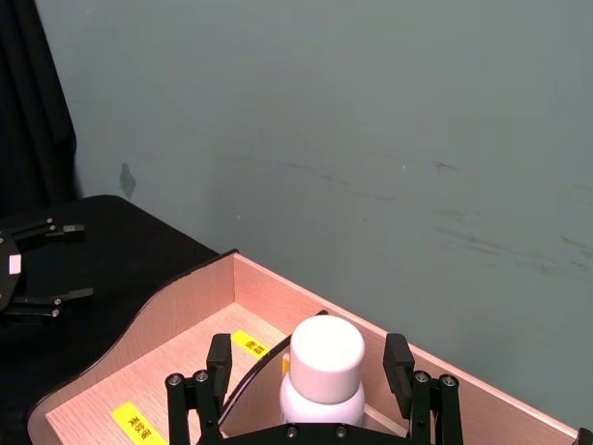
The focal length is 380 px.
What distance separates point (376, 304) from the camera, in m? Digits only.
0.44
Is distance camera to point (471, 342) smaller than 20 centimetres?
No
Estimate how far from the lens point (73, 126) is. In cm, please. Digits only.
86
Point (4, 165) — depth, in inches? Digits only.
33
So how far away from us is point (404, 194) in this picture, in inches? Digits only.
15
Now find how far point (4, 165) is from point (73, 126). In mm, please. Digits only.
168
